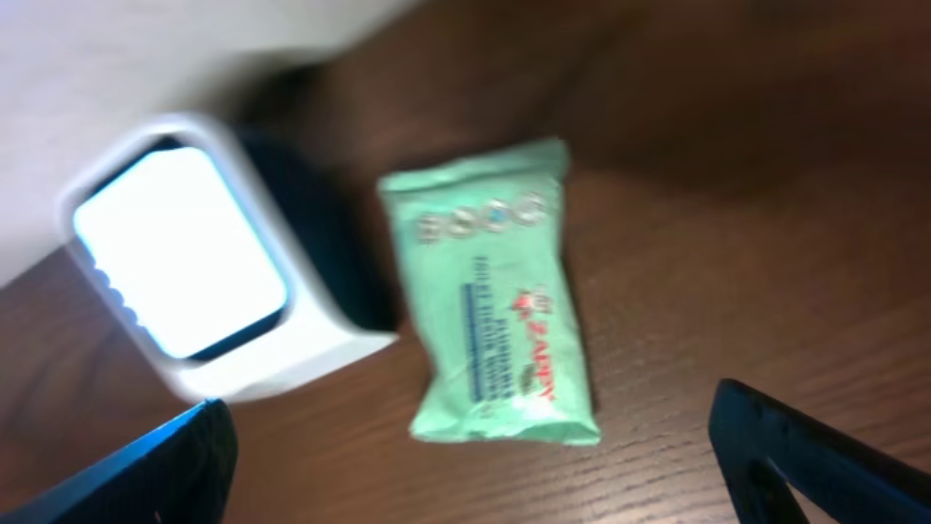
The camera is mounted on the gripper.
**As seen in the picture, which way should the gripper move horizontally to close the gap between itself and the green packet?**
Right.

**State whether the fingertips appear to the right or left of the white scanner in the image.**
Right.

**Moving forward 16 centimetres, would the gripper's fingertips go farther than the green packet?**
Yes.

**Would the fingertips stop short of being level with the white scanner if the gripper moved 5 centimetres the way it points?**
Yes.

